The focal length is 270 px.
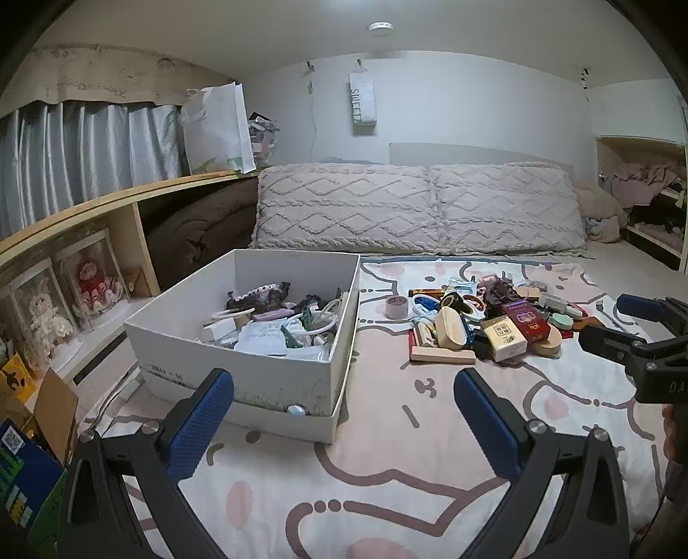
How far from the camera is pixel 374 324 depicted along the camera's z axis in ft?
1.579

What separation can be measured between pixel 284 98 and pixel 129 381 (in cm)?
150.1

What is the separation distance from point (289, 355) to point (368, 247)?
1.950ft

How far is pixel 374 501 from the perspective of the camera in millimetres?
182

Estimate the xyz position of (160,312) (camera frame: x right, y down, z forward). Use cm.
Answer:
(-25.3, 2.3, 31.0)

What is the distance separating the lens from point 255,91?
1.138 m

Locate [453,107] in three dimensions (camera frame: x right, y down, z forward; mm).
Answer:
(586, -983, 1031)

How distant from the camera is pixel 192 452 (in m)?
0.066

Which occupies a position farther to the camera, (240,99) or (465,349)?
(240,99)

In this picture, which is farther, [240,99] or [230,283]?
[240,99]

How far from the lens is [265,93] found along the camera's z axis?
1143 millimetres

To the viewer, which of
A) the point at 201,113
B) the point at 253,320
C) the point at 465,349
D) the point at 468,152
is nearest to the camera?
the point at 465,349

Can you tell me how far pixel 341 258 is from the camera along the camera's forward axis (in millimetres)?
487

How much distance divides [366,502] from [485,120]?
5.207 ft

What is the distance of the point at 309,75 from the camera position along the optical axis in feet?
3.483

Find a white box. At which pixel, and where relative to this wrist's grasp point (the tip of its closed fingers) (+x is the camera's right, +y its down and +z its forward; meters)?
(241, 353), offset (-0.086, 0.015, 0.085)

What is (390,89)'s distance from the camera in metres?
1.047

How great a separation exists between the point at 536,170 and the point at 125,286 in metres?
1.483
